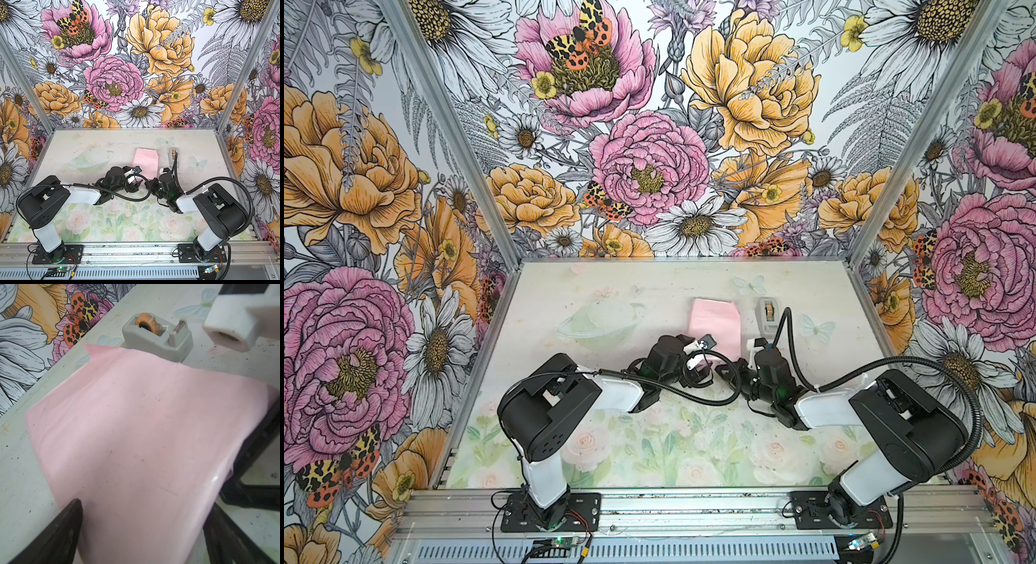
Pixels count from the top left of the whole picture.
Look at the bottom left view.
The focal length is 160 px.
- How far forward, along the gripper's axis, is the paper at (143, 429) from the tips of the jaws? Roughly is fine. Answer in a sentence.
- In the gripper's forward direction, the gap from the tips to the paper at (143, 429) measures 43 mm.
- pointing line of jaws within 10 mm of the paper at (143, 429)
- No.
